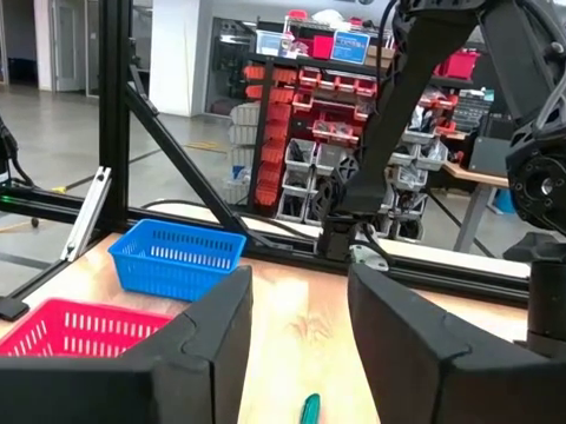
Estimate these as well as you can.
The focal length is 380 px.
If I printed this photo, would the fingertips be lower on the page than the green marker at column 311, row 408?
no
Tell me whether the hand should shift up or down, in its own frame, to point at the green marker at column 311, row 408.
down
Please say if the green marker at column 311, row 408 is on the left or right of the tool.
right
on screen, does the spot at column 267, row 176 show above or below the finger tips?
above
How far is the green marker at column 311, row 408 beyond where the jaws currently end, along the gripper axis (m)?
around 0.154 meters
